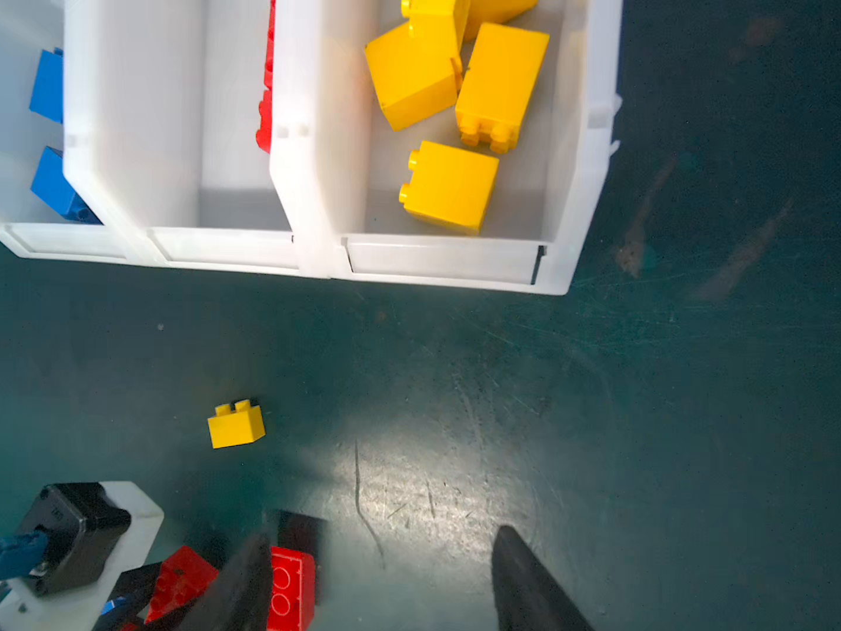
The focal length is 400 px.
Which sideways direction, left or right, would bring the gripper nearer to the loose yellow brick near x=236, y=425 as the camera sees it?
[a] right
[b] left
[b] left
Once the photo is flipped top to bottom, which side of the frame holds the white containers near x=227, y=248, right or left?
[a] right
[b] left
[b] left
